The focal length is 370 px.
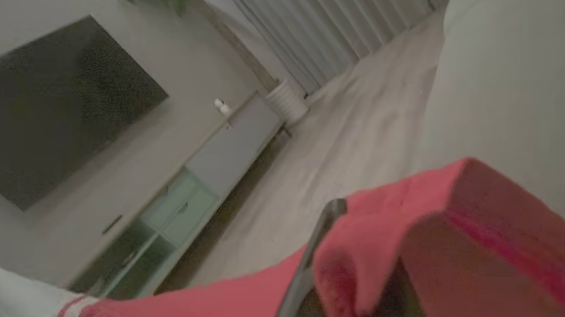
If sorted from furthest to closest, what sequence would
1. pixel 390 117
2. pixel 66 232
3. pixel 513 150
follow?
1. pixel 66 232
2. pixel 390 117
3. pixel 513 150

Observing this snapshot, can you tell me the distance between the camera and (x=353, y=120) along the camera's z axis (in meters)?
2.409

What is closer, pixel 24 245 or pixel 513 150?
pixel 513 150

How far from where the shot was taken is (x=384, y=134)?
1.853m

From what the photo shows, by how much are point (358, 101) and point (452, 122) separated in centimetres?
203.8

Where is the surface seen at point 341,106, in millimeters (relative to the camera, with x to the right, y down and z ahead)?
(465, -414, 2923)

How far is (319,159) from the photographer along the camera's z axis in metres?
2.297

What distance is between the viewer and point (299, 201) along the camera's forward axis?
1994mm

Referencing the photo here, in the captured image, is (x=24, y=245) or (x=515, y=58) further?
(x=24, y=245)

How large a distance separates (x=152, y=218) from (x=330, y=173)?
106.6cm

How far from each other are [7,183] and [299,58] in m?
2.842

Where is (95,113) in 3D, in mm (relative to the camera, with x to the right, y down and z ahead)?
(-1156, -276, 2565)

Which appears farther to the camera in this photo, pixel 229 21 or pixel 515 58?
pixel 229 21

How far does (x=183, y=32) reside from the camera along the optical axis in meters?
3.396

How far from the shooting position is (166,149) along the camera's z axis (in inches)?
113.26

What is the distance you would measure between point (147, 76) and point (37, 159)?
3.138 ft

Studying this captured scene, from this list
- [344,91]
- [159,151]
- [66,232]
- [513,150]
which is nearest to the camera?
[513,150]

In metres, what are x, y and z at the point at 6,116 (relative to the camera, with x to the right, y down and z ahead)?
(-1.477, -0.225, 2.251)

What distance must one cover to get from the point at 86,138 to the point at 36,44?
2.074ft

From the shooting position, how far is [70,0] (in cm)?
282.6

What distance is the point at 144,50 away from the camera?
3068 mm

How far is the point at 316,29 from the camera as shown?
3844 millimetres

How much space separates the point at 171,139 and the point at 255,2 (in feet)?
6.130
